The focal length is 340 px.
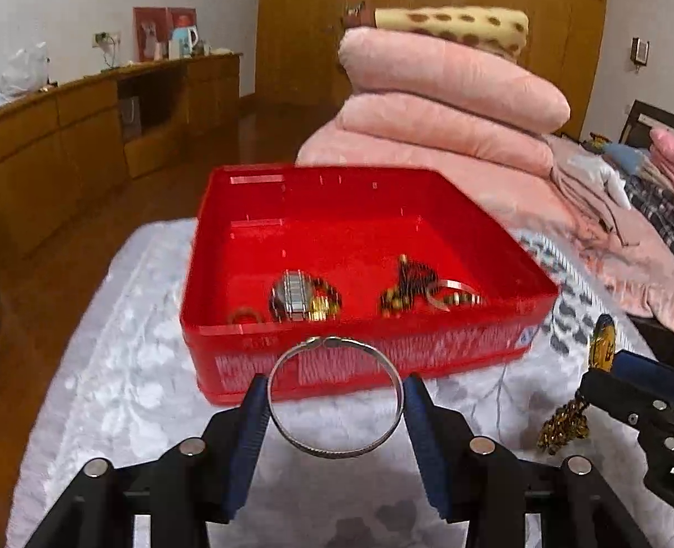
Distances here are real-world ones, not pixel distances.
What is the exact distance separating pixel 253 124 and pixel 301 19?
1.572 m

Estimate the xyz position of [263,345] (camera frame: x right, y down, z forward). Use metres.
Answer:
(-0.036, 0.035, 0.162)

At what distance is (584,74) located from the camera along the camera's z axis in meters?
2.241

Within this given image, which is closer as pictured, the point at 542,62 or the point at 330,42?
the point at 542,62

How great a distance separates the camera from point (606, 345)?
13.5 cm

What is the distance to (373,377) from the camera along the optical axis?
20.0cm

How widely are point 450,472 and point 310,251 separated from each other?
0.924ft

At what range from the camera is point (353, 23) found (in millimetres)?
761

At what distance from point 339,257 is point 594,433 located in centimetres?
27.7

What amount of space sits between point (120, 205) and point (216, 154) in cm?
76.1

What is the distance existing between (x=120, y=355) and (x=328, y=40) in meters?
3.773

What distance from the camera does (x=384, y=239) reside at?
36.7cm

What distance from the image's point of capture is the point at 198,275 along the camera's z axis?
20.9cm

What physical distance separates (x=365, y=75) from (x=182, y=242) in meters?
0.722

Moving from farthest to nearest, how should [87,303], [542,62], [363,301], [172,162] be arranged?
[542,62] → [172,162] → [87,303] → [363,301]

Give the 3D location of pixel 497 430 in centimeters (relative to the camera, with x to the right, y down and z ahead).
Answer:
(10.6, 10.2, 19.0)

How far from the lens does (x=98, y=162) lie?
1.256 m

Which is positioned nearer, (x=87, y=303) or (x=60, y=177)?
(x=87, y=303)

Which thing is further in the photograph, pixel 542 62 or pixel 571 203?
pixel 542 62

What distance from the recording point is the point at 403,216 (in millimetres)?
401

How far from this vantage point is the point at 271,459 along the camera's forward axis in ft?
0.548

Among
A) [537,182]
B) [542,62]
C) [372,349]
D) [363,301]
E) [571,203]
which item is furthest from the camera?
[542,62]

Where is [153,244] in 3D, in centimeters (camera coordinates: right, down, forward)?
(-19.1, -3.3, 32.1)
